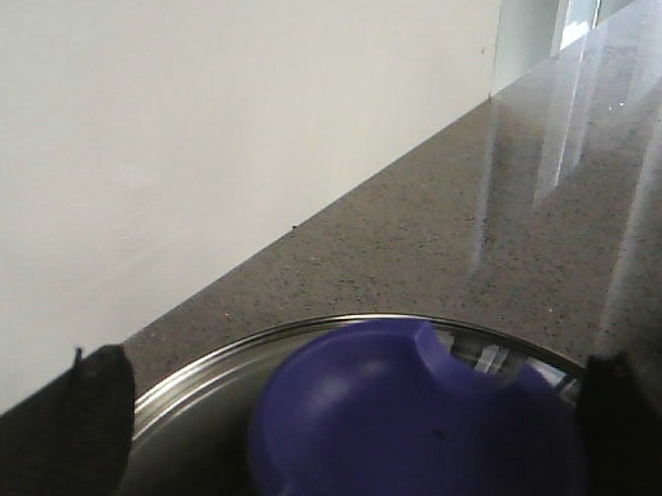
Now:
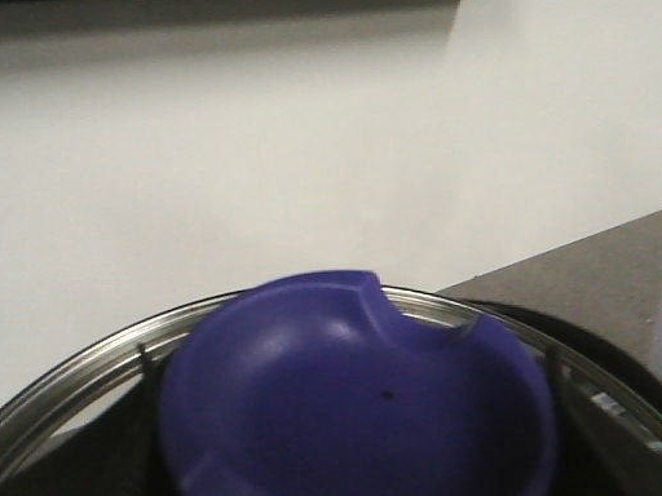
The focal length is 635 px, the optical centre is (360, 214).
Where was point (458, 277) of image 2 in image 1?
[272, 232]
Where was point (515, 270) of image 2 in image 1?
[338, 209]
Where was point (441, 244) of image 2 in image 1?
[245, 198]
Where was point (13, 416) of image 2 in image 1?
moved
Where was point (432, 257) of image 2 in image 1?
[235, 217]
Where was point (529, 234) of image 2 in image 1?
[348, 162]
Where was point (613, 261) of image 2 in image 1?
[443, 178]
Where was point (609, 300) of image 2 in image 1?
[451, 227]
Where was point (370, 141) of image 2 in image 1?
[111, 68]
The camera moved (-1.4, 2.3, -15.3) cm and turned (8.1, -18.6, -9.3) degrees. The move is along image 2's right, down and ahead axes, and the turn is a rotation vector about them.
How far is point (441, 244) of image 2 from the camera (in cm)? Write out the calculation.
In image 1: (245, 198)
Lens distortion: small
Corrected for the turn = (245, 198) rotated by (-8.1, 18.6, 9.3) degrees = (449, 287)
Shift in y = 287 - 244 = 43 px
Pixels from centre = 287 - 214 = 73 px
Depth = (focal length · move down - pixels from centre · move ahead) / shift = (635 · 2.3 - 73 · (-15.3)) / 43 = (1460.5 - (-1116.9)) / 43 = 2577.4 / 43 = 59.9 cm
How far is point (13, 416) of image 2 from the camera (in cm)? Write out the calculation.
In image 1: it moved, so can't triangulate
Depth ≈ 14.6 cm
